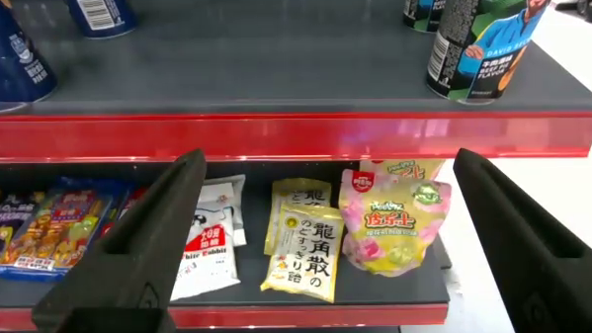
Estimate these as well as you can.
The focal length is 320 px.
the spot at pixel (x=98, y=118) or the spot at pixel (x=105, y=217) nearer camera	spot at pixel (x=98, y=118)
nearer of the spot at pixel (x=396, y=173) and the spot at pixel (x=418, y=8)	spot at pixel (x=418, y=8)
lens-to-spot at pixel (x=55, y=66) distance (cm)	32.8
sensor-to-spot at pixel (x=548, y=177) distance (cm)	151.9
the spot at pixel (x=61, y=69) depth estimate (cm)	32.2
